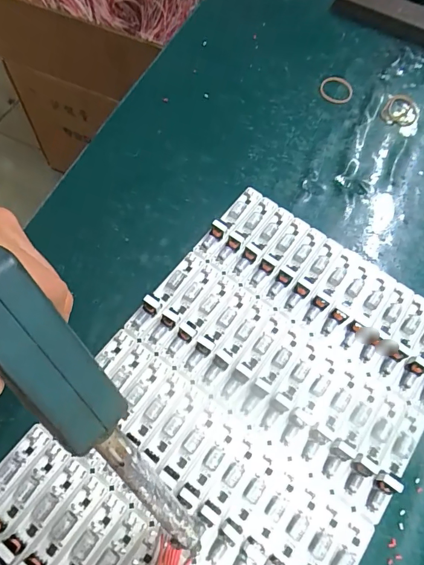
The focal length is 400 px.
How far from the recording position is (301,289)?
283 mm

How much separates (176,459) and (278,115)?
0.29m

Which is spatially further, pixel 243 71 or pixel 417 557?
pixel 243 71

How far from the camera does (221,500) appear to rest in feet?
0.77

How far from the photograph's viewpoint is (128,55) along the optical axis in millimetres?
712

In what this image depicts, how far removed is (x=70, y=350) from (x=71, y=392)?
0.050 feet

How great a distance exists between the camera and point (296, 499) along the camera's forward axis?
238 mm

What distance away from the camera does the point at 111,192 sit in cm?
31.7

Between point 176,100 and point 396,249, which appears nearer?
point 396,249

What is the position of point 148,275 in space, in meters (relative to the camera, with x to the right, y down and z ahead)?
(-0.046, -0.005, 0.293)

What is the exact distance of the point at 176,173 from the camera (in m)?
0.33

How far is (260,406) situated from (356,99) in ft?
0.96

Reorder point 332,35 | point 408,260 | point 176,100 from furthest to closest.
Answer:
point 332,35 → point 176,100 → point 408,260

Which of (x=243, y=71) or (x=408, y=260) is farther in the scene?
(x=243, y=71)

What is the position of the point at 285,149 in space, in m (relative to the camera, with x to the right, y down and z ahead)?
(0.063, -0.114, 0.345)

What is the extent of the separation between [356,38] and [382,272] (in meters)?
0.26

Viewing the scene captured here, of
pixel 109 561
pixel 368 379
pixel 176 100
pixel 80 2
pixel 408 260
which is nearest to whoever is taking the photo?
pixel 109 561

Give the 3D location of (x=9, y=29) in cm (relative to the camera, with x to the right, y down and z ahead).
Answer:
(-39.6, -49.6, 78.8)

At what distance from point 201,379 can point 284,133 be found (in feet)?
0.74

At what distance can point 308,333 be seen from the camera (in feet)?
0.91

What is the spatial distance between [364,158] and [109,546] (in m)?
0.34

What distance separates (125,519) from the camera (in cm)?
22.8

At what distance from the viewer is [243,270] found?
0.960ft
